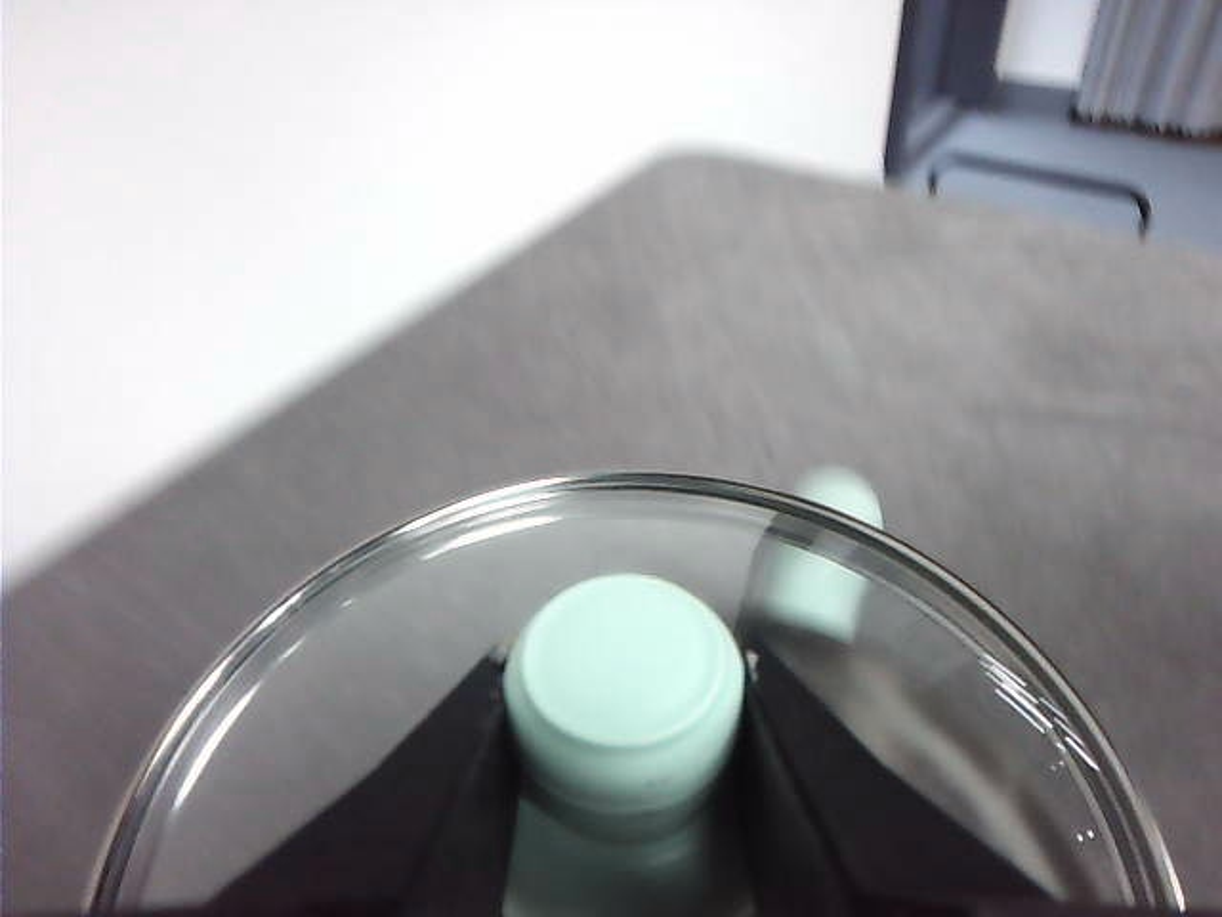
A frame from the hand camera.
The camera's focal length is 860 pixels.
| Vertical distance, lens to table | 32.2 centimetres. |
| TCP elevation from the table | 21.8 centimetres. |
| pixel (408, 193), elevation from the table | 8.2 centimetres. |
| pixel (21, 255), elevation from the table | 13.9 centimetres. |
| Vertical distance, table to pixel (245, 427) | 0.0 centimetres. |
